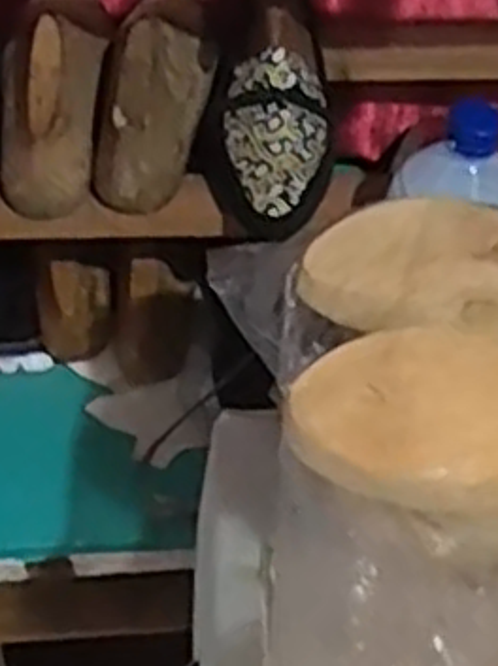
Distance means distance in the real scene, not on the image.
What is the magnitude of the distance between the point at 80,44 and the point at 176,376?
0.281 metres

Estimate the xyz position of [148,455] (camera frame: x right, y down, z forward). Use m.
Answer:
(-0.075, 0.092, 0.882)

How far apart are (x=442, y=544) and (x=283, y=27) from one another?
0.381m

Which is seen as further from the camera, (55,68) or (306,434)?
(55,68)

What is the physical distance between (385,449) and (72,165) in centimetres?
36.0

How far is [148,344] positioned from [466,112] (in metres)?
0.353

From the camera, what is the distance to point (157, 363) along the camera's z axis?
3.051ft

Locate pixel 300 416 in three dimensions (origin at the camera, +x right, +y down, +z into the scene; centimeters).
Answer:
(2.2, 3.5, 48.9)

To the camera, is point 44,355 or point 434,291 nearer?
point 434,291

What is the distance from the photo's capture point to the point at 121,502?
86.0 centimetres

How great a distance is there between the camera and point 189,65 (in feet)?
2.622

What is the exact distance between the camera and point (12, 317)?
1000 mm

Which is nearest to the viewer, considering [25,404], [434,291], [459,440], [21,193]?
[459,440]

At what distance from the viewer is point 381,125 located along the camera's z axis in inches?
40.92

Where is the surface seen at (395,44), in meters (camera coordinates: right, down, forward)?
(0.115, -0.226, 0.907)

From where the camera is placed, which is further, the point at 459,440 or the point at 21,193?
the point at 21,193

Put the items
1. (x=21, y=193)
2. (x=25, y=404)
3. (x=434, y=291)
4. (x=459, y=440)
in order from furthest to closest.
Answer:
1. (x=25, y=404)
2. (x=21, y=193)
3. (x=434, y=291)
4. (x=459, y=440)

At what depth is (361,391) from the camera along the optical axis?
0.482m

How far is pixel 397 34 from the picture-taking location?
0.915m

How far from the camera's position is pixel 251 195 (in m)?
0.739

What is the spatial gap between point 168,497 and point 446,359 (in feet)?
1.379

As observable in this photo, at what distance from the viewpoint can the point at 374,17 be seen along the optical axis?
958 mm

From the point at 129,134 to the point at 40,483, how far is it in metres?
0.279
